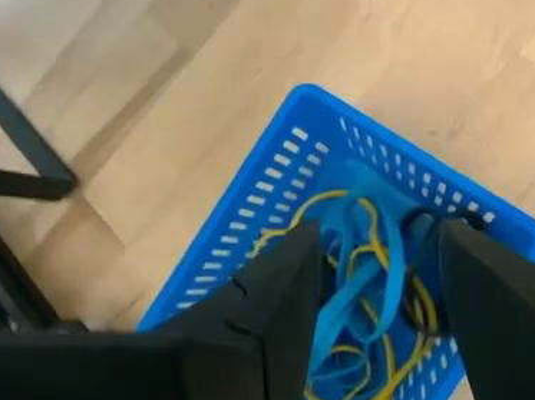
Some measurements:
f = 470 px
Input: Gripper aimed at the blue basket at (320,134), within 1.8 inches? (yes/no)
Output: yes
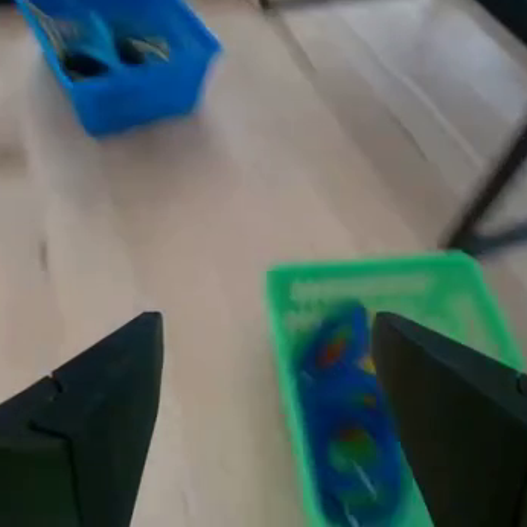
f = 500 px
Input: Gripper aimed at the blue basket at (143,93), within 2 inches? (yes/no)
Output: no
